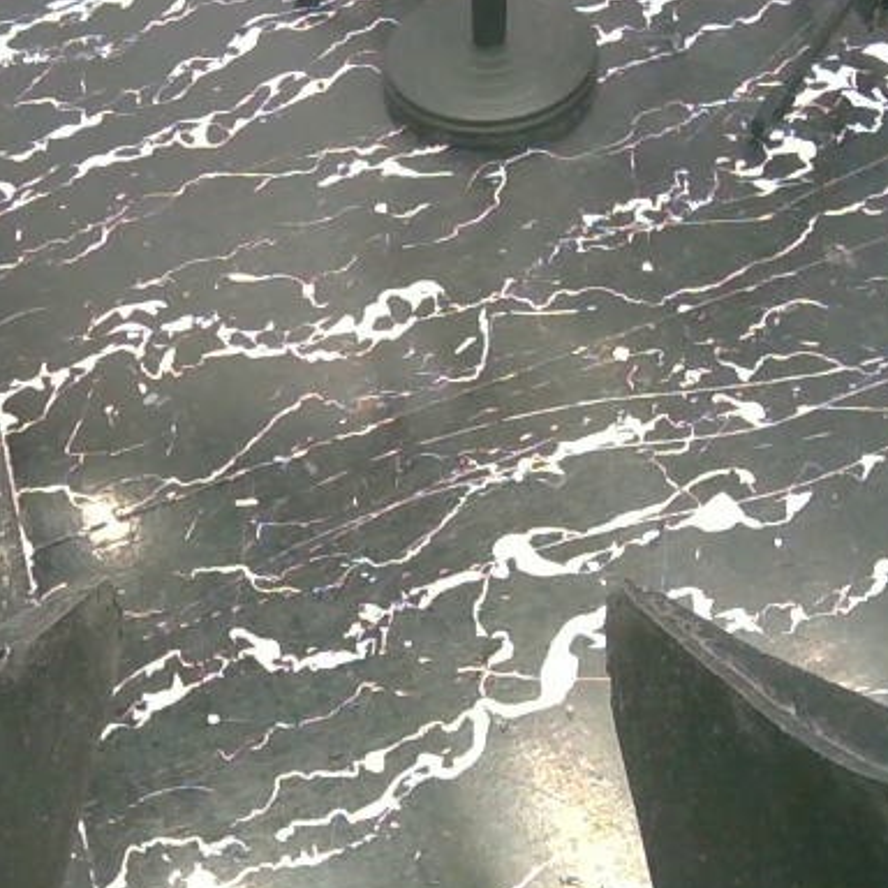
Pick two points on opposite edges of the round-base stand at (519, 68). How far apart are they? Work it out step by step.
Physical size ~ 10.3 cm
Opposite edges: (387, 68), (595, 68)
Size in the image = 595 - 387 = 208 px
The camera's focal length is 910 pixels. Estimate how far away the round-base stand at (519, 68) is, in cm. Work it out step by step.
Depth = focal length * physical size / size in the image = 910 * 10.3 / 208 = 45.1 cm
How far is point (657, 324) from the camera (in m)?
0.38
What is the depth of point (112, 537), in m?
0.36
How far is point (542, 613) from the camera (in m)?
0.33
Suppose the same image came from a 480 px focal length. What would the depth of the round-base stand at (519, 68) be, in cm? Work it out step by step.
Depth = focal length * physical size / size in the image = 480 * 10.3 / 208 = 23.8 cm
